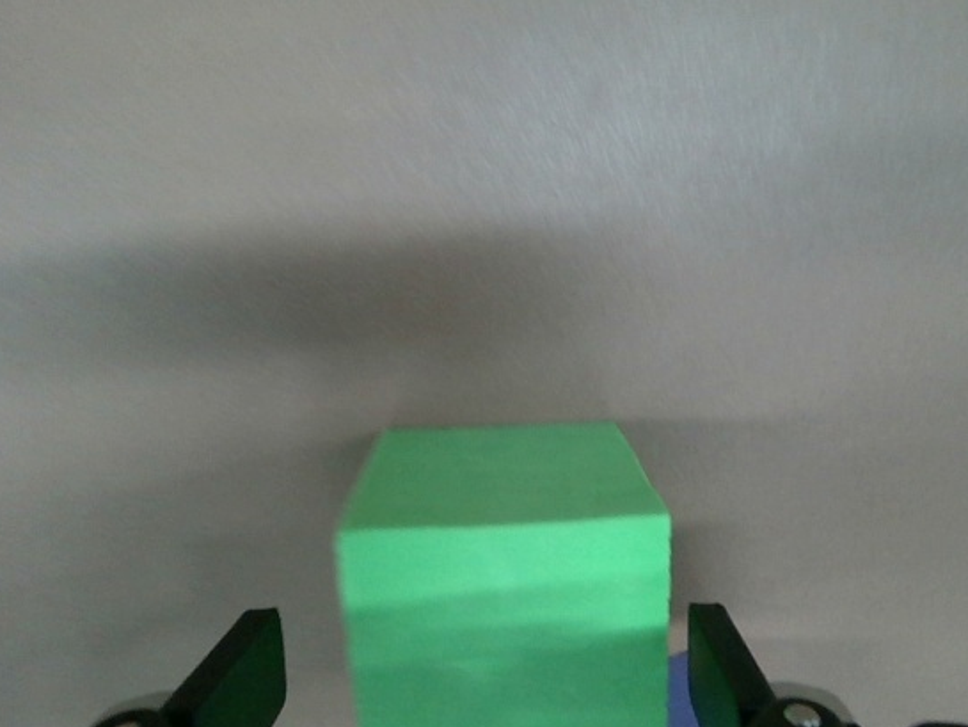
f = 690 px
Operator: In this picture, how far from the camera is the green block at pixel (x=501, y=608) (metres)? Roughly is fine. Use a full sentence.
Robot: The z-distance from the camera to the green block at pixel (x=501, y=608) is 0.12 m.
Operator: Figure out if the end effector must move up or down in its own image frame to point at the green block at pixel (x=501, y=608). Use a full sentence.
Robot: To aim directly at the green block at pixel (x=501, y=608), the end effector must shift, in its own camera frame, up.
